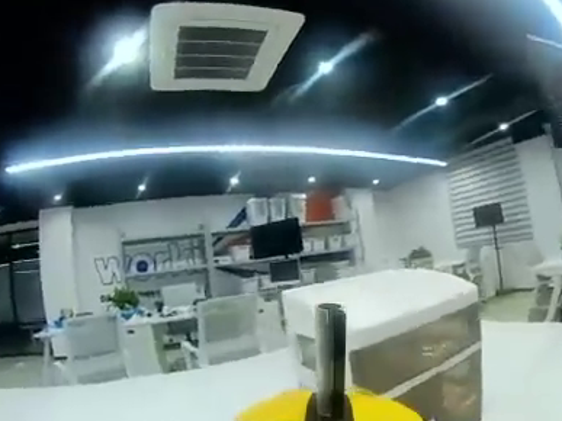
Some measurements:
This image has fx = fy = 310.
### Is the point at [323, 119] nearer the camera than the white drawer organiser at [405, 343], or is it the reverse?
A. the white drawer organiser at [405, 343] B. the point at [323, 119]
A

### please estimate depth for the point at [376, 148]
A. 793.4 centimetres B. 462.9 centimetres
B

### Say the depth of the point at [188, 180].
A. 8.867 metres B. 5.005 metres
B

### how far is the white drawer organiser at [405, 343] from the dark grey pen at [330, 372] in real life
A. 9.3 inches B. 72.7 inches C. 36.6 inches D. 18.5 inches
A

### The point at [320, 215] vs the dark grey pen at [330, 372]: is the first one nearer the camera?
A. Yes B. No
B

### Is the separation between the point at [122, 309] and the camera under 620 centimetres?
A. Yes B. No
A

